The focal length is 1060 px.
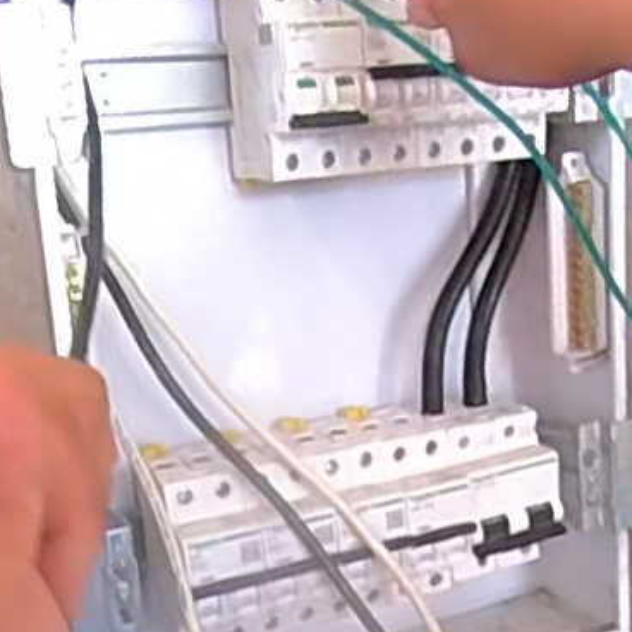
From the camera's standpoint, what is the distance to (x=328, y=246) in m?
0.537

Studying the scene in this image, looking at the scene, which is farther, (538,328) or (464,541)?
(538,328)

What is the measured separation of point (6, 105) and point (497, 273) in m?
0.269

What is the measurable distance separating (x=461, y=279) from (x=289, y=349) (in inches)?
3.76

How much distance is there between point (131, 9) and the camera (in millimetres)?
477

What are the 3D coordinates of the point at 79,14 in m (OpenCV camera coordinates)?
(-0.103, -0.131, 0.464)

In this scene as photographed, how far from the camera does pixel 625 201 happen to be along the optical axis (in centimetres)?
51.9

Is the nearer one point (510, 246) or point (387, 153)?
point (387, 153)

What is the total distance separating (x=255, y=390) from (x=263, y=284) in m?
0.054

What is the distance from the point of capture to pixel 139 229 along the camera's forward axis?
0.492m

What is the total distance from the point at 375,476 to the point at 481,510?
0.177 ft

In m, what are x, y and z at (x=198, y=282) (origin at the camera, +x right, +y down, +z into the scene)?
(-0.057, -0.016, 0.513)

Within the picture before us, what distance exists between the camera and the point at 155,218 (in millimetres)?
496

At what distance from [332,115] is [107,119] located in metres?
0.105

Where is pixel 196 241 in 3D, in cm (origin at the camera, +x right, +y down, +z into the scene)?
(-5.7, -3.6, 50.8)

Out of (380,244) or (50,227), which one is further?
(380,244)

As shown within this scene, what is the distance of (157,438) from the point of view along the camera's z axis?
49.8 cm

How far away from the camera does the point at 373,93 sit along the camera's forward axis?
45.1cm

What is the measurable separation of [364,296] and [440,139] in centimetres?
9.3

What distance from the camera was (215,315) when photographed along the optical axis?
0.519m

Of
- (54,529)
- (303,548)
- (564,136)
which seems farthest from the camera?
(564,136)

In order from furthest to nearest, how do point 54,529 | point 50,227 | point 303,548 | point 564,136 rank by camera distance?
1. point 564,136
2. point 303,548
3. point 50,227
4. point 54,529

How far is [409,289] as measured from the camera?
0.559 meters
